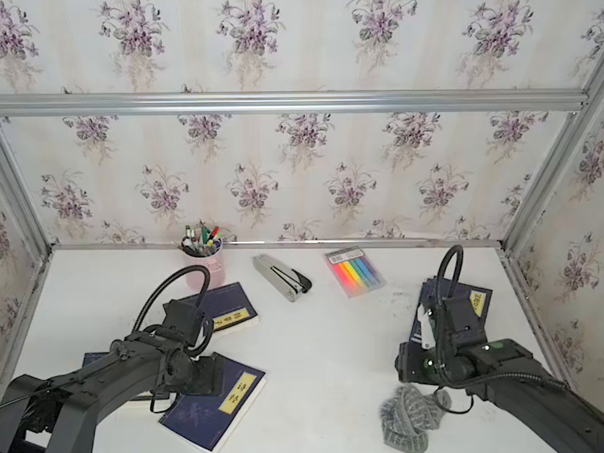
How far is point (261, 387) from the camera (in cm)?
98.1
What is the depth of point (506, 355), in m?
0.63
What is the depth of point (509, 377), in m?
0.59
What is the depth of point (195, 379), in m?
0.85
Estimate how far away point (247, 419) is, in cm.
94.1
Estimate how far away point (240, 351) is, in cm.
104.2
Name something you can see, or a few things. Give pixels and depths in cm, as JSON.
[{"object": "grey black stapler", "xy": [290, 288], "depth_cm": 112.1}]
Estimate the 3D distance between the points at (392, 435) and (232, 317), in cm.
40.5
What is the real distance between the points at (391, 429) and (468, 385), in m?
0.29
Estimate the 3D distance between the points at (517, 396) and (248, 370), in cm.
52.6
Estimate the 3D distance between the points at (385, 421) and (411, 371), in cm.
16.4
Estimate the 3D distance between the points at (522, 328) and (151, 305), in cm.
82.5
